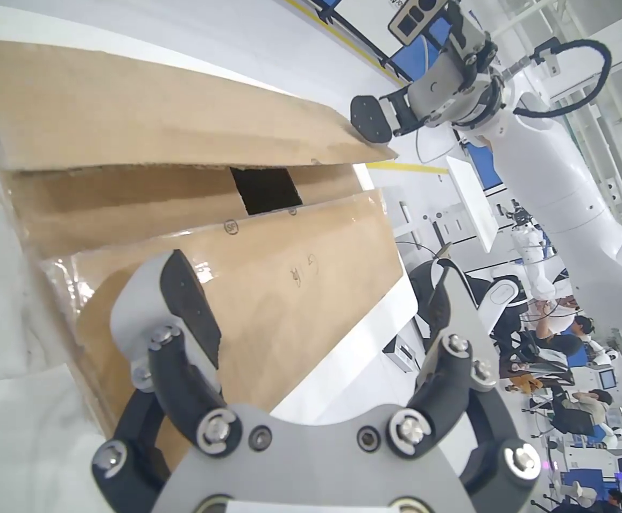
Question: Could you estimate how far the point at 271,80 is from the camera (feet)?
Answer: 5.2ft

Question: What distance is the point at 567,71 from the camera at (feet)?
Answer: 11.5ft

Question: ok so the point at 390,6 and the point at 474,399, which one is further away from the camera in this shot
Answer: the point at 390,6

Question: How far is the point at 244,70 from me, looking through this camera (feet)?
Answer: 4.7ft

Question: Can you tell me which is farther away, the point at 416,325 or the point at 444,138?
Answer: the point at 444,138

